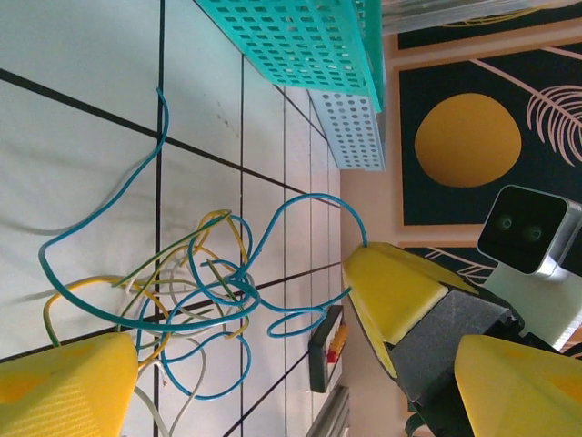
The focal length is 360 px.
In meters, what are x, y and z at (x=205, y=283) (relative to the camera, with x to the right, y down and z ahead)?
(-0.056, 0.042, 0.241)

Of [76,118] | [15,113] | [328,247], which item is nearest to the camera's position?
[15,113]

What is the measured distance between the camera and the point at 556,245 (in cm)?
17.0

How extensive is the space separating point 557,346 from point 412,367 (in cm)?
8.1

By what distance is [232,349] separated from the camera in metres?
0.272

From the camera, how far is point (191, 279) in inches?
8.94

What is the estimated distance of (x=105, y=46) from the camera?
0.543 ft

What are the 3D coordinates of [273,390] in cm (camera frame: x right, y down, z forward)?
(-1.5, 16.4, 34.6)

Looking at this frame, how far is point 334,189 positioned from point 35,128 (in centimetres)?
51.2

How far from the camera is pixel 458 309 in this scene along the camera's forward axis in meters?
0.150

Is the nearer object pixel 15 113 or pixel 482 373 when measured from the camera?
pixel 482 373

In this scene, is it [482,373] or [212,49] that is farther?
[212,49]

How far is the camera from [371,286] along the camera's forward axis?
15.5cm

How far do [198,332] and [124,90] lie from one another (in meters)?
0.138

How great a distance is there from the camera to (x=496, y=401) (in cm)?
7.7

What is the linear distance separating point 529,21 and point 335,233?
51.8cm

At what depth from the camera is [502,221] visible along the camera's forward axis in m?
0.195

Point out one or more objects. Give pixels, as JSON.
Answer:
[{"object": "cables", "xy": [191, 300]}]
